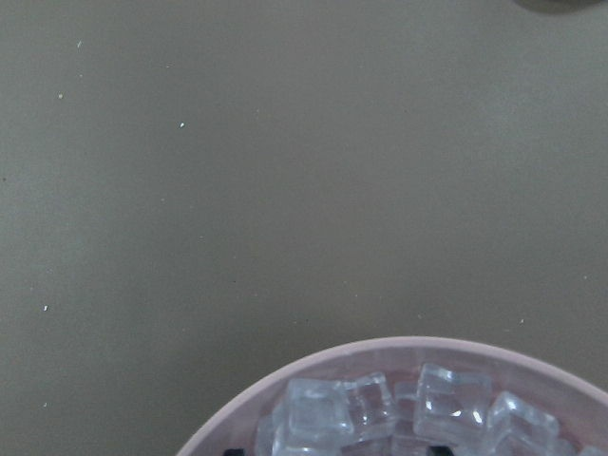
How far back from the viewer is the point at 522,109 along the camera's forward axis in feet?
0.916

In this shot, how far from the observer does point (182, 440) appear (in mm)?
241

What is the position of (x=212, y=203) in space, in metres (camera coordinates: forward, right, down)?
(0.295, -0.061, -0.018)

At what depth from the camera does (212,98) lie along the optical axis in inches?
12.98

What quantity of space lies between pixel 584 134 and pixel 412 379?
7.47 inches

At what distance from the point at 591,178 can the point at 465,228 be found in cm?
7.8

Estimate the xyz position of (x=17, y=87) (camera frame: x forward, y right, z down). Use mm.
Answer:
(373, -243, -121)

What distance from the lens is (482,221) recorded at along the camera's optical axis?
0.842 ft

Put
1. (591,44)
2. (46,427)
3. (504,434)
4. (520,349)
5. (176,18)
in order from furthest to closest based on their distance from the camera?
(176,18), (591,44), (46,427), (520,349), (504,434)

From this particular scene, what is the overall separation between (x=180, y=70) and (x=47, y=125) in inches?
4.48

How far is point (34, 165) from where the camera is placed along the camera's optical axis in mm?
336

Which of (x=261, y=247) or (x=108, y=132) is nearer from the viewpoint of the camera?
(x=261, y=247)

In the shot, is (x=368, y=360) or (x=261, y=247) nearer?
(x=368, y=360)

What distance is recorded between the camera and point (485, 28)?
308 millimetres

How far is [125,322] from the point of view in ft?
0.896

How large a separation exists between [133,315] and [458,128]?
236mm

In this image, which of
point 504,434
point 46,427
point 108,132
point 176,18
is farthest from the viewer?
point 176,18

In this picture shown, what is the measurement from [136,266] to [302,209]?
11.4 cm

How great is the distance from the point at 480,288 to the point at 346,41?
0.664ft

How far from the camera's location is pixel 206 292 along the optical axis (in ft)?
0.890

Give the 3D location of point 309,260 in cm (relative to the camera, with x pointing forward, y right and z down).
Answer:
(26.7, 0.3, 1.8)

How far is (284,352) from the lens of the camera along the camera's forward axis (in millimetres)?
249

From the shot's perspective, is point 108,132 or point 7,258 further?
point 108,132
